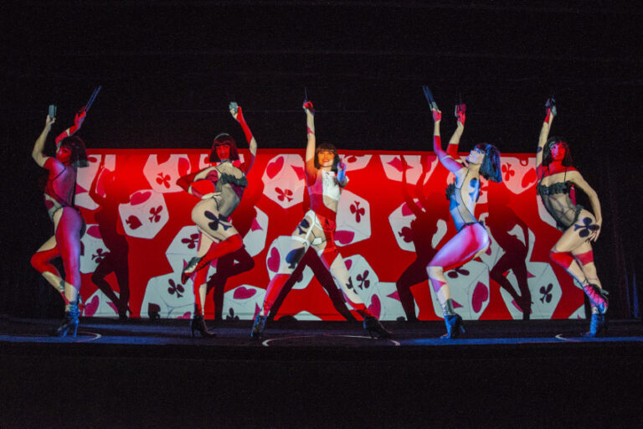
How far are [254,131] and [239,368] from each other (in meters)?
3.77

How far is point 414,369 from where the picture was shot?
2.12 m

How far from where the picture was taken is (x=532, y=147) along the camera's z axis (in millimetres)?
5504

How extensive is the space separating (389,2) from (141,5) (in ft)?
8.01

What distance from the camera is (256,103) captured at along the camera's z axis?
16.4 ft

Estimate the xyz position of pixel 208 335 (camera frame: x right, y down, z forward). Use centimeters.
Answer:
(-97, 104, 323)

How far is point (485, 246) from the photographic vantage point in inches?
127

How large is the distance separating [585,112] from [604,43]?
1256mm

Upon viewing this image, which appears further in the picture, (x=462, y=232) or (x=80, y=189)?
(x=80, y=189)

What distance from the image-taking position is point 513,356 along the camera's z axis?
2.25 meters

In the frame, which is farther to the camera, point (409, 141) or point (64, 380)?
point (409, 141)

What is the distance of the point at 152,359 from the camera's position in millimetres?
2148

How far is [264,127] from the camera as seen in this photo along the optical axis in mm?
5273

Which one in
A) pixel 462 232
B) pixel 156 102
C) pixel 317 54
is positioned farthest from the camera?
pixel 156 102

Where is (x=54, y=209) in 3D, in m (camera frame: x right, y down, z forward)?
(-2.31, -0.04, 3.27)

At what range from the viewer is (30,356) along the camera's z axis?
7.07 feet

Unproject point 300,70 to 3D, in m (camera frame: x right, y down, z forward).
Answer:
(-0.25, -1.69, 4.43)

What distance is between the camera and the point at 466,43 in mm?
4051

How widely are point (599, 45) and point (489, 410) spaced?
4.10m

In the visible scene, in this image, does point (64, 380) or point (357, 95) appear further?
point (357, 95)

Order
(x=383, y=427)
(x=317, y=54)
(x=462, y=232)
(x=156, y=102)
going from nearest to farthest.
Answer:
(x=383, y=427) → (x=462, y=232) → (x=317, y=54) → (x=156, y=102)

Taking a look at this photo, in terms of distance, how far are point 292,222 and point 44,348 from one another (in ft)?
10.7

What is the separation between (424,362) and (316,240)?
1425 millimetres
